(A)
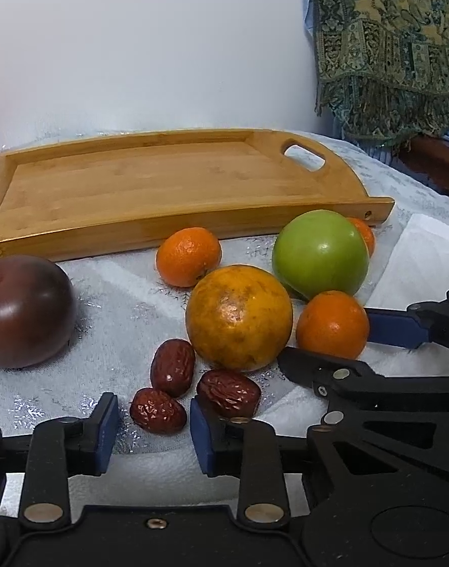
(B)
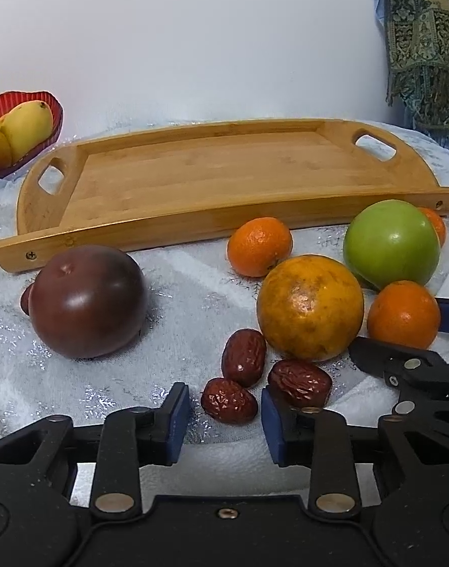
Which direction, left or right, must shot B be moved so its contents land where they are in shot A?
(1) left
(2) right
(1)
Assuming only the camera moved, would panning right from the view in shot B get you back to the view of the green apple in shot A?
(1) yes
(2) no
(1)
